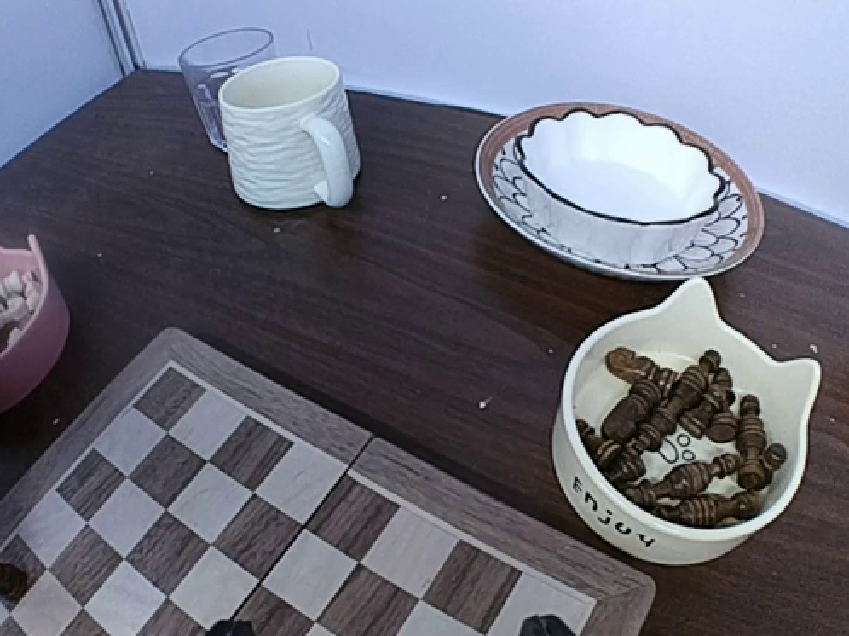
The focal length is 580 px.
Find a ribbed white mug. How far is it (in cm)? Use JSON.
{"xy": [288, 130], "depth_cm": 36.8}
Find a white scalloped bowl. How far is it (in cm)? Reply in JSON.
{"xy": [674, 331], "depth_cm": 27.9}
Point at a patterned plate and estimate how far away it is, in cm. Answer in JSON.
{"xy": [728, 241], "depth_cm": 33.3}
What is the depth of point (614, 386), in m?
0.282
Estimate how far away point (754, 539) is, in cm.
23.1
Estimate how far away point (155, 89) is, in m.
0.611
